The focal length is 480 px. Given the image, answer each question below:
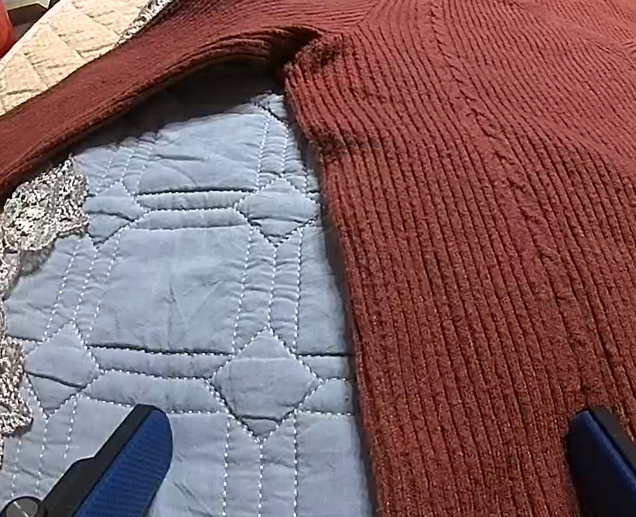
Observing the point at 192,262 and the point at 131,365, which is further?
the point at 192,262

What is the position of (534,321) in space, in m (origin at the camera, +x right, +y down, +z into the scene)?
(0.060, 0.018, 0.124)

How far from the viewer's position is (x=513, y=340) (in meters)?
0.122

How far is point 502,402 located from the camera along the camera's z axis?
0.112 m

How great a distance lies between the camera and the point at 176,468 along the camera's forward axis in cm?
11.3

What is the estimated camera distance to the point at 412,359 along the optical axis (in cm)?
12.3

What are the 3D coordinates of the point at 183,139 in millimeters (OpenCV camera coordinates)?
(-58, -50, 194)

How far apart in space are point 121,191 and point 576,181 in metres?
0.172

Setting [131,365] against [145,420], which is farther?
[131,365]

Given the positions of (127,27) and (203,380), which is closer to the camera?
(203,380)

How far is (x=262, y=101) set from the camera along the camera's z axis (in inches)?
8.10

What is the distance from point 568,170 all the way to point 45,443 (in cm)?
19.6

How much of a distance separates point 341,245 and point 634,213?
10.4 cm

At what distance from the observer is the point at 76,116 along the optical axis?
0.201 metres

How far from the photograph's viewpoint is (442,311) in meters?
0.130

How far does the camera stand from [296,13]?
0.737ft

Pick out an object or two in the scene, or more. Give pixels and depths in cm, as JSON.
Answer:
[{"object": "rust-brown ribbed sweater", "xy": [569, 203], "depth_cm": 14.6}]

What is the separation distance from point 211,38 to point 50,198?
104 mm
